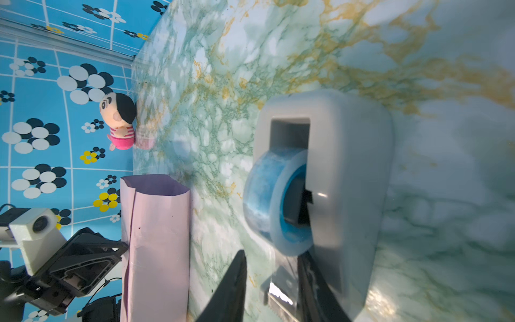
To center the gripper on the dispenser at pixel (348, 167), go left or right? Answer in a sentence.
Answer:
Horizontally, the dispenser at pixel (348, 167) is offset from the gripper to the right.
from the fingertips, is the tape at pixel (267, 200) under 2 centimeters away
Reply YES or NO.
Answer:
NO.
